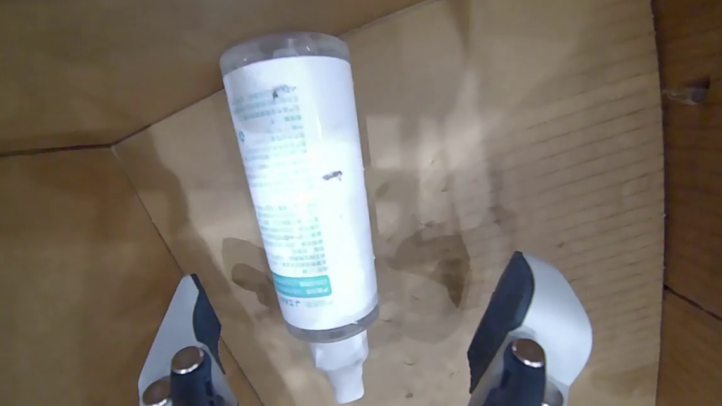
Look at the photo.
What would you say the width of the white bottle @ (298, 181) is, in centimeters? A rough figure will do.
4
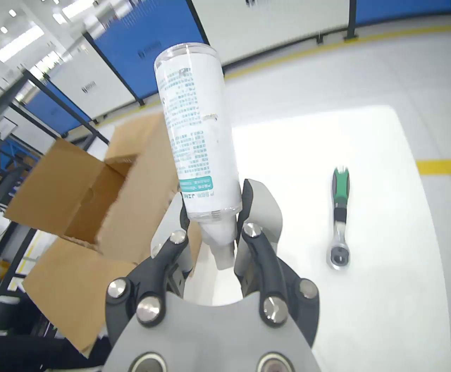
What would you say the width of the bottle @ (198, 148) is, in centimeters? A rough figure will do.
4
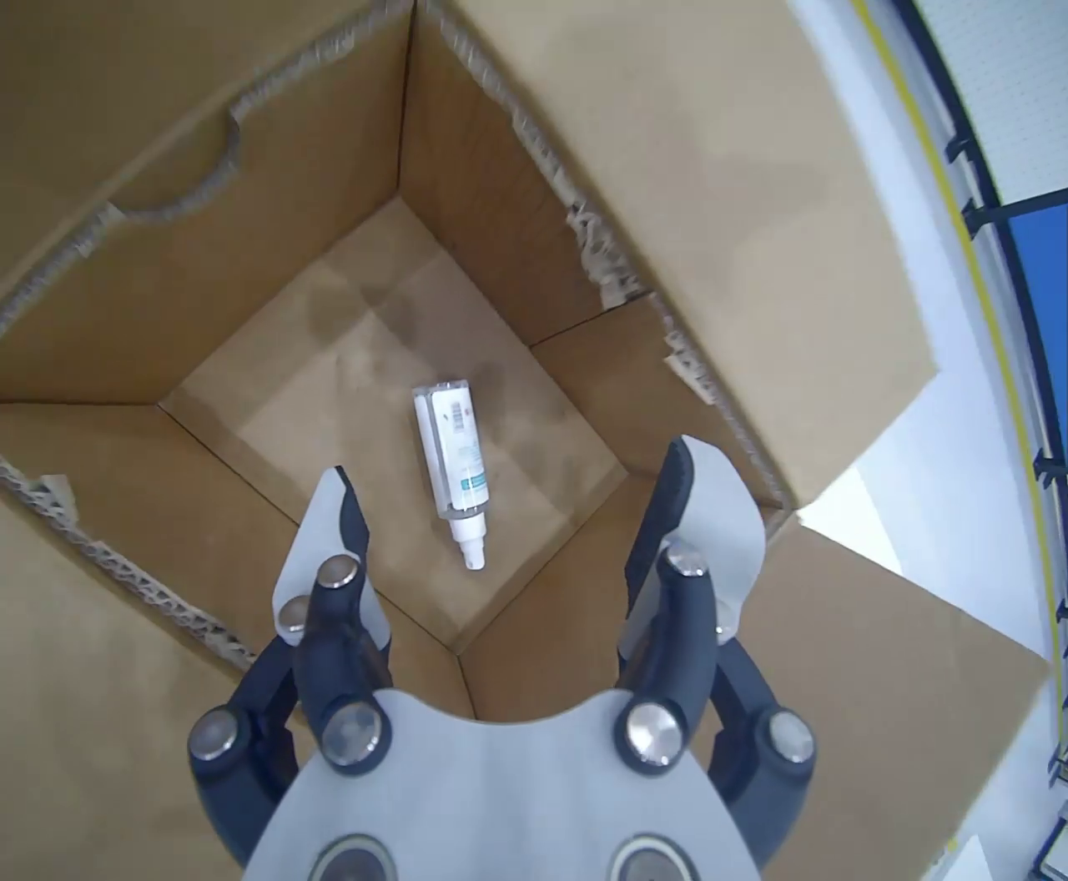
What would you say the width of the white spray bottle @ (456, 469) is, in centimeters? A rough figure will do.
4
